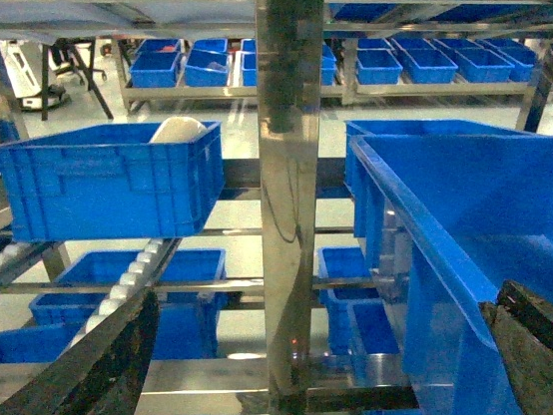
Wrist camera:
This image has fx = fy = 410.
[request] How far does the spot at pixel [523, 127] lie from the point of view of this shot?
A. 64.1 cm
B. 99.8 cm
[reply] B. 99.8 cm
[request] How far from the camera would you say the spot at pixel [162, 201] is?
A. 66.8 cm
B. 99.2 cm
[reply] A. 66.8 cm
[request] Report the depth value at the spot at pixel [191, 201].
A. 19.9 cm
B. 36.7 cm
C. 10.8 cm
D. 67.8 cm
[reply] D. 67.8 cm
[request] What's the depth of the spot at pixel [78, 346] in this frame?
A. 13.8 cm
B. 4.3 cm
C. 7.7 cm
[reply] C. 7.7 cm
[request] Determine whether the spot at pixel [453, 125] is positioned at a distance of less than 80 cm from the camera.
A. No
B. Yes
[reply] A. No
[request] Give the depth of the spot at pixel [118, 410] relative to the camera.
A. 16.3 cm
B. 11.4 cm
C. 8.0 cm
[reply] C. 8.0 cm
[request] What's the 3D distance the spot at pixel [10, 408] to the spot at pixel [118, 410]?
A. 4.5 cm
B. 2.1 cm
[reply] B. 2.1 cm
